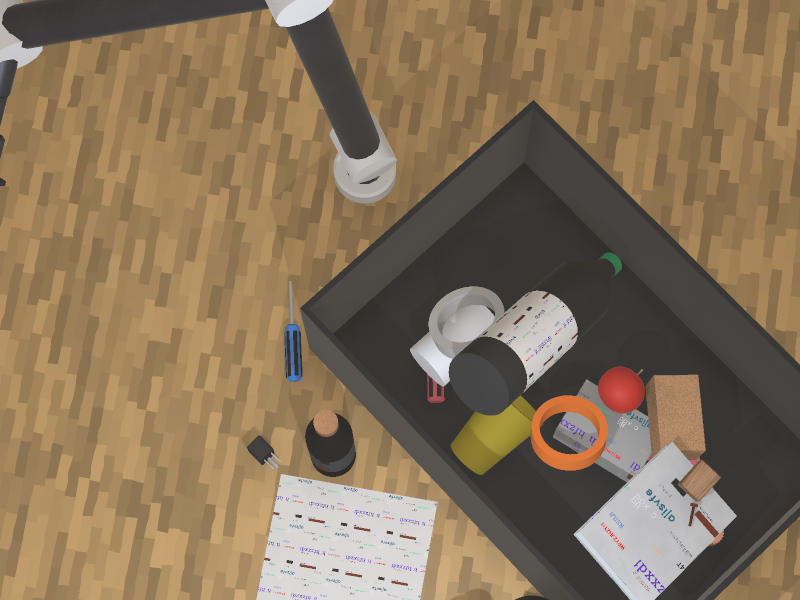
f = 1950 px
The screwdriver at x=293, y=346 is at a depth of 2.60 metres.
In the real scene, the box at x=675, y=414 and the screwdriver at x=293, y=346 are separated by 0.51 metres, point to point.
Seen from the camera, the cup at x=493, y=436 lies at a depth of 2.49 metres.
